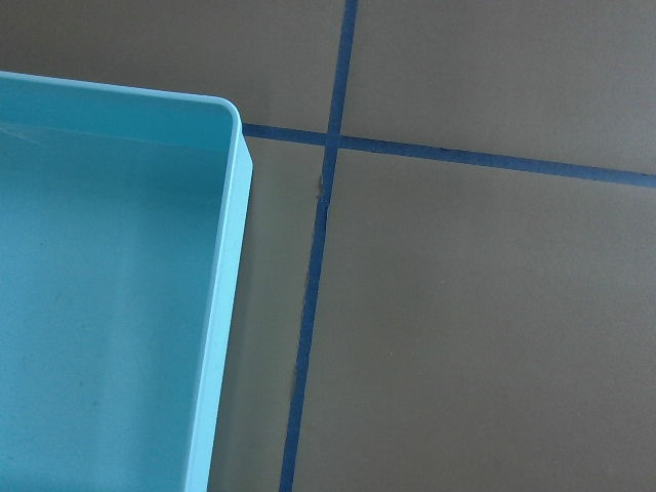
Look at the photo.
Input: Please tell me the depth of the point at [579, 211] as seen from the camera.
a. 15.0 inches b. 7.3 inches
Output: a
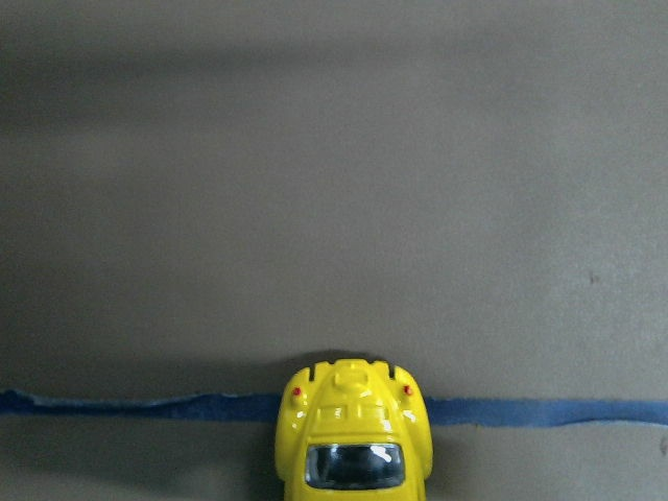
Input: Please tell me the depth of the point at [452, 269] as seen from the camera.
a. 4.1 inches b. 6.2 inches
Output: b
